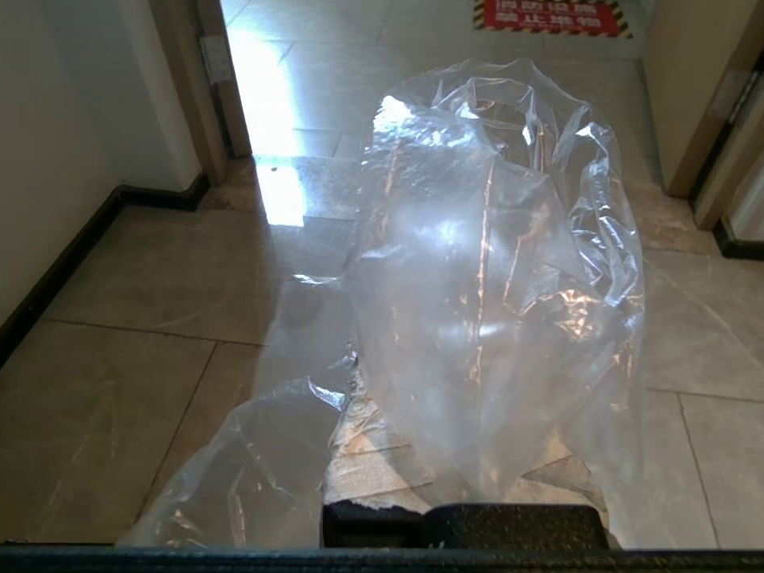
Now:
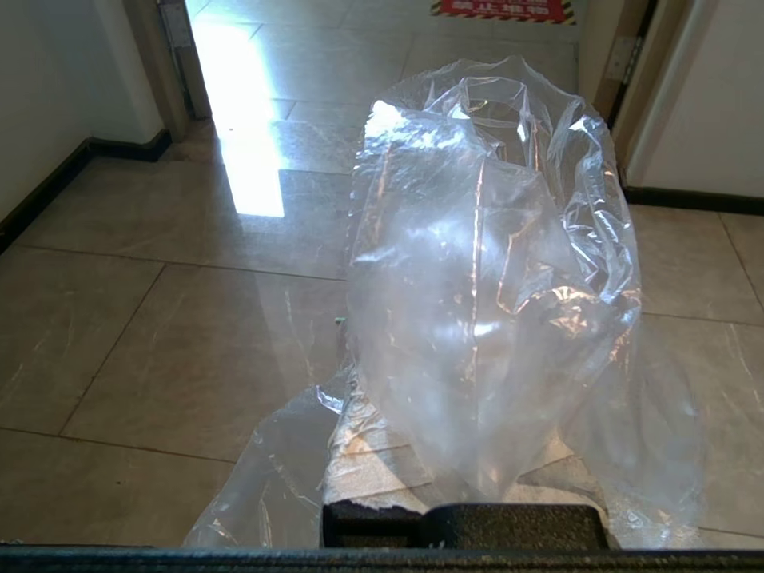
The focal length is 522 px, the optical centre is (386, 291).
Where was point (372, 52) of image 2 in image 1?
[417, 73]
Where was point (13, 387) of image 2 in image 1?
[50, 514]
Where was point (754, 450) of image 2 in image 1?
out of view
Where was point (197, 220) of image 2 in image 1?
[248, 286]
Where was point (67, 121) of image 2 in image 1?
[96, 169]
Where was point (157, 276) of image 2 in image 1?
[209, 360]
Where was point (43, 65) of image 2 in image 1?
[70, 111]
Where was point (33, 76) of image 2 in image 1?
[59, 124]
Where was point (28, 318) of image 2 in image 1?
[63, 418]
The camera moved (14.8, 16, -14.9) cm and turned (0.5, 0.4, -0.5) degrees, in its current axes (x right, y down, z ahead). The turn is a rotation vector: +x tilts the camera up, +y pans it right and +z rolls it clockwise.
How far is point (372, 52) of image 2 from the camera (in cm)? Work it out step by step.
Match in image 1: (417, 73)
Lens distortion: small
Without the rotation = (417, 73) rotated by (-0.5, -0.4, 0.5) degrees = (415, 79)
Parallax in x = 415 - 372 = 43 px
Pixels from centre = 415 - 386 = 29 px
Depth = (focal length * move right - pixels from centre * move ahead) / parallax = (522 * 14.8 - 29 * (-14.9)) / 43 = (7725.6 - (-432.1)) / 43 = 8157.7 / 43 = 189.7 cm
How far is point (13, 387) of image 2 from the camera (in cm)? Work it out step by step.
Match in image 1: (50, 514)
Lens distortion: small
Without the rotation = (50, 514) rotated by (-0.5, -0.4, 0.5) degrees = (42, 517)
Parallax in y = 517 - 387 = 130 px
Pixels from centre = 517 - 291 = 226 px
Depth = (focal length * move down - pixels from centre * move ahead) / parallax = (522 * 16 - 226 * (-14.9)) / 130 = (8352 - (-3367.4)) / 130 = 11719.4 / 130 = 90.1 cm
